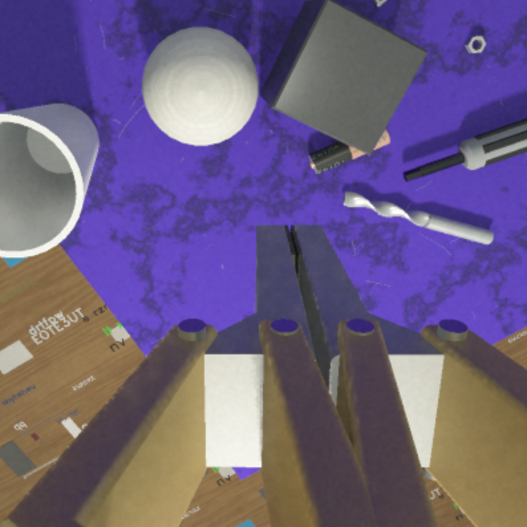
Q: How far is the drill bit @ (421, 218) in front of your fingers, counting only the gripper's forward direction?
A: I'd say 22.4 centimeters.
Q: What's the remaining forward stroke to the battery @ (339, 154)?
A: 21.3 centimeters.
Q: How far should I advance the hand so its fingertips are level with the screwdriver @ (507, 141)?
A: 21.4 centimeters forward.
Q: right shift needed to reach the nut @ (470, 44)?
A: Yes.
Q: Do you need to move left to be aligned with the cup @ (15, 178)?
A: Yes.
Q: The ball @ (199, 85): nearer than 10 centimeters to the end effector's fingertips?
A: No.
